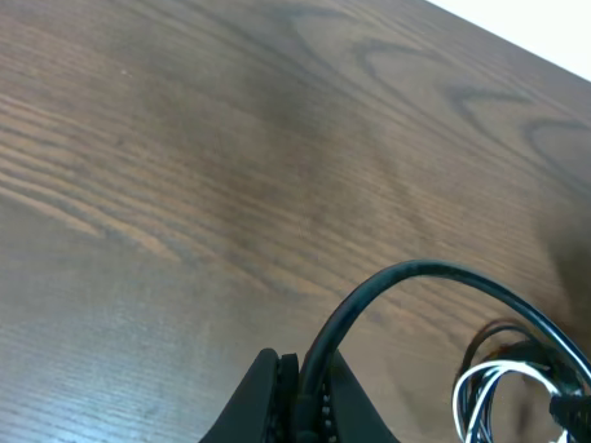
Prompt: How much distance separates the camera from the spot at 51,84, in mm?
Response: Roughly 331 millimetres.

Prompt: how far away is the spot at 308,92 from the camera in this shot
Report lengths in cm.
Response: It's 38.9 centimetres away.

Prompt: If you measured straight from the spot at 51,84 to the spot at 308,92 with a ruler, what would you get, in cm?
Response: Best guess: 21.3 centimetres.

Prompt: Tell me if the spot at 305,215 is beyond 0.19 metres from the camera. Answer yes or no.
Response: yes

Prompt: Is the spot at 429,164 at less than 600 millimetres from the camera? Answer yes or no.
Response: yes

